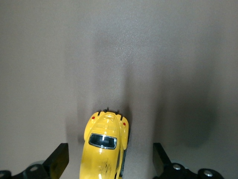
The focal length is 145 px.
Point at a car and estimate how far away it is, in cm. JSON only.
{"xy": [105, 147], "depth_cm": 13.4}
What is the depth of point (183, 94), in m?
0.141
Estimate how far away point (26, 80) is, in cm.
16.7
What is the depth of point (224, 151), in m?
0.143
